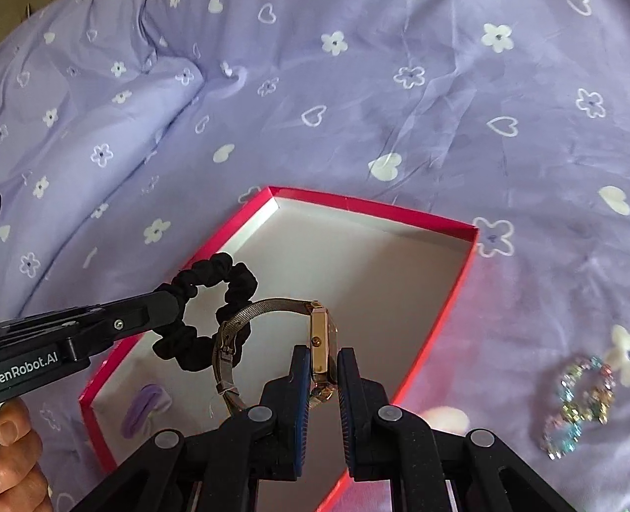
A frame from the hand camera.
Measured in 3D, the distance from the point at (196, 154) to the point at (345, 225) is 325 mm.
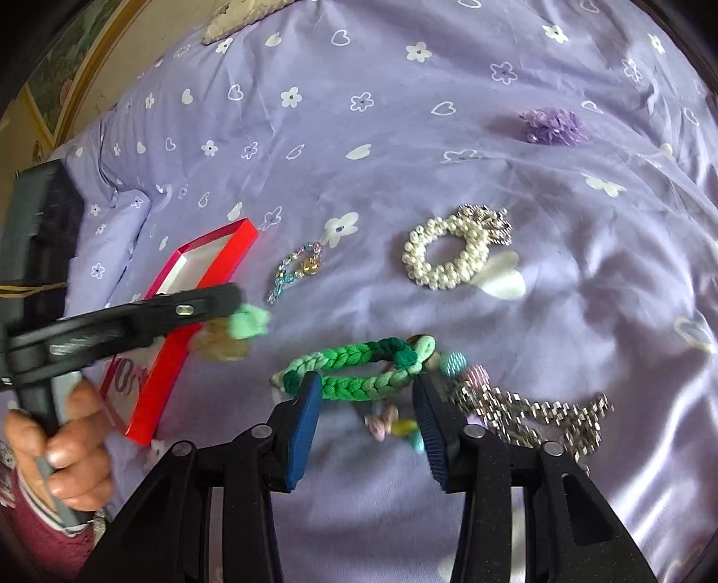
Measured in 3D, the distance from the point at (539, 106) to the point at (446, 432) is 430 mm.
